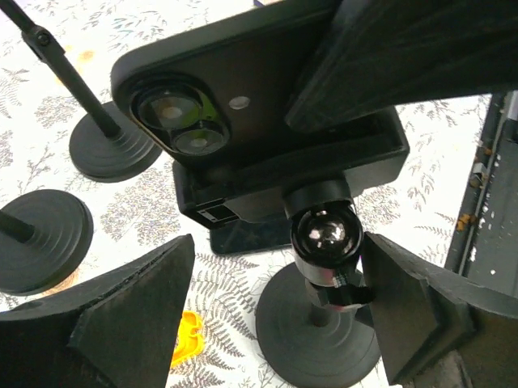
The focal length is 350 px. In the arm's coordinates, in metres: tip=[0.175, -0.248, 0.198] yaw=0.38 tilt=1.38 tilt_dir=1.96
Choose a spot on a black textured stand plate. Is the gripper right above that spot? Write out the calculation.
Black textured stand plate: at (23, 268)
Where the gripper would land: (293, 316)
Error right in the picture: about -0.262 m
Error up in the picture: about 0.045 m
Picture right, in the arm's axes = (cos(yaw), sin(yaw)) = (cos(0.38), sin(0.38)) = (0.929, 0.371)
Picture up, in the arm's axes = (-sin(yaw), cos(yaw)) = (-0.371, 0.929)
Move = error right * picture right + error up * picture up = -0.262 * (0.929, 0.371) + 0.045 * (-0.371, 0.929) = (-0.260, -0.055) m
Goal = tip + move = (0.175, -0.248) + (-0.260, -0.055) = (-0.085, -0.303) m
Distance to move = sqrt((-0.260)^2 + (-0.055)^2) = 0.266 m
Lined up (within 0.02 m)? 0.266 >= 0.02, so no
